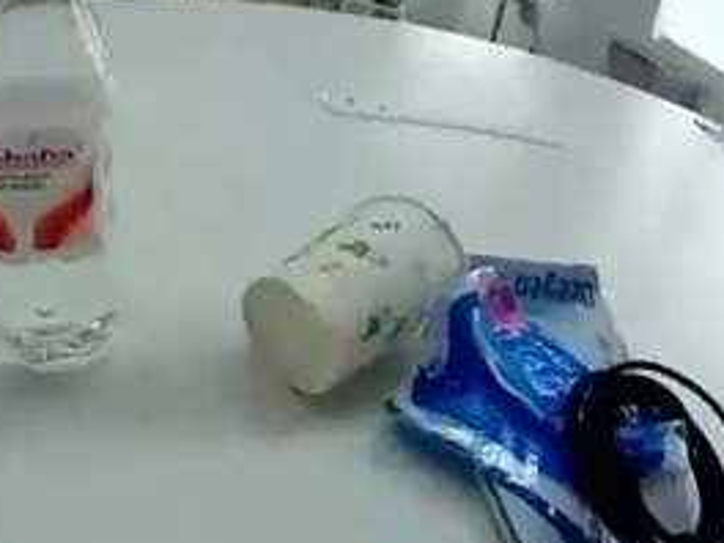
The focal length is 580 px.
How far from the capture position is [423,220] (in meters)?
0.254

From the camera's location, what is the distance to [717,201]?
0.747 m

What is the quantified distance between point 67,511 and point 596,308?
0.302m

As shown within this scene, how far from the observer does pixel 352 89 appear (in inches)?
24.46

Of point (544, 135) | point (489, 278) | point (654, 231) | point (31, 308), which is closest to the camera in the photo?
point (31, 308)

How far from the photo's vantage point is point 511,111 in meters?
0.731

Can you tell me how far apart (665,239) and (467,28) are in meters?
3.585

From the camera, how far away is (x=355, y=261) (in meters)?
0.229

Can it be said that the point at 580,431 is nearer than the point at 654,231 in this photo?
Yes

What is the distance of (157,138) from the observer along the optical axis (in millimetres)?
417

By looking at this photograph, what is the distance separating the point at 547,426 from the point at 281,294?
126mm

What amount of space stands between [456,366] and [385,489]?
0.061 meters

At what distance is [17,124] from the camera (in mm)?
149

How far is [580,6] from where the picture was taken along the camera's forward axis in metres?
3.141

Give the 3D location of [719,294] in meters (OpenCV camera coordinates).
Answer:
(0.340, 0.007, 0.469)

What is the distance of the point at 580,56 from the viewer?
168.4 cm

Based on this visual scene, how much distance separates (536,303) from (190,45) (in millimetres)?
549

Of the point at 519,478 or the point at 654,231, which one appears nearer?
the point at 519,478

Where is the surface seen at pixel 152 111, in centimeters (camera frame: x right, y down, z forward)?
(-17.2, -14.2, 46.0)

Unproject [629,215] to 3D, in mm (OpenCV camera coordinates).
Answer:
(275, -65, 547)

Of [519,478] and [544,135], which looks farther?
[544,135]

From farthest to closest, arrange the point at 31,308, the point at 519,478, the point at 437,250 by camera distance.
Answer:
the point at 437,250 → the point at 519,478 → the point at 31,308

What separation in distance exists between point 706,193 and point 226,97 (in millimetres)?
693
